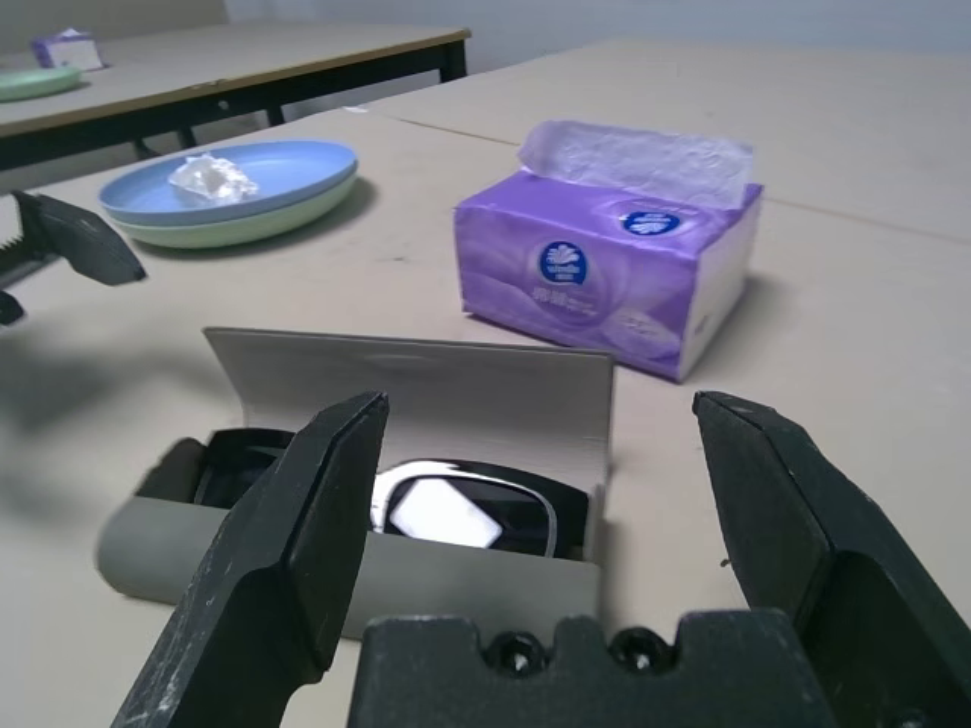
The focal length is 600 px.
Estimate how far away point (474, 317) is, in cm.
32.4
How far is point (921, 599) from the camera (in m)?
0.07
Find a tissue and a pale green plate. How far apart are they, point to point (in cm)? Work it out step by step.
Tissue: at (207, 175), depth ≈ 41.5 cm
Pale green plate: at (261, 226), depth ≈ 41.1 cm
Offset in the image plane ≈ 5.5 cm
Depth offset = 41.5 - 41.1 = 0.4 cm
Straight-line distance = √(offset in the image plane² + depth offset²) = √(5.5² + 0.4²) = 5.5 cm
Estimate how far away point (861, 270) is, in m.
0.34
